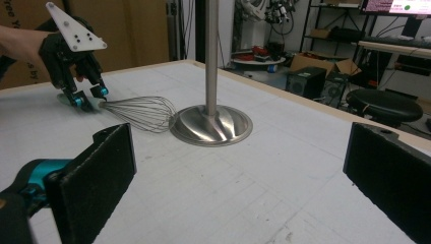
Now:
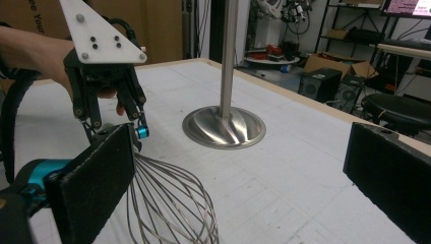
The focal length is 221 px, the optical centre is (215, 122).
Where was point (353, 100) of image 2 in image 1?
[338, 96]
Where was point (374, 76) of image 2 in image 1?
[357, 73]
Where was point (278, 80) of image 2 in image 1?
[265, 80]
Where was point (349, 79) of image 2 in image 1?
[333, 76]
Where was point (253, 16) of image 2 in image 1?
[238, 18]
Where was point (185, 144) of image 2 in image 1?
[172, 144]
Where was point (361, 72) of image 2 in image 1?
[344, 69]
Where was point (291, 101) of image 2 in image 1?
[277, 97]
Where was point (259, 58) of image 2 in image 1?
[246, 59]
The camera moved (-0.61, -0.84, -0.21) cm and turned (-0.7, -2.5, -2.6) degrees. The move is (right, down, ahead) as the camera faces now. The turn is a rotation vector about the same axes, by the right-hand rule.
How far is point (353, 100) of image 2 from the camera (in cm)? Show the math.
In image 1: (338, 96)
Lens distortion: small
Without the rotation = (338, 96) rotated by (0.7, 2.5, 2.6) degrees = (352, 99)
Parallax in x = 352 - 353 = -1 px, too small to triangulate
Estimated depth ~ 159.6 cm
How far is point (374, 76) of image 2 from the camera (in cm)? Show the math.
In image 1: (357, 73)
Lens distortion: small
Without the rotation = (357, 73) rotated by (0.7, 2.5, 2.6) degrees = (374, 76)
Parallax in x = 374 - 374 = 0 px, too small to triangulate
Estimated depth ~ 238.0 cm
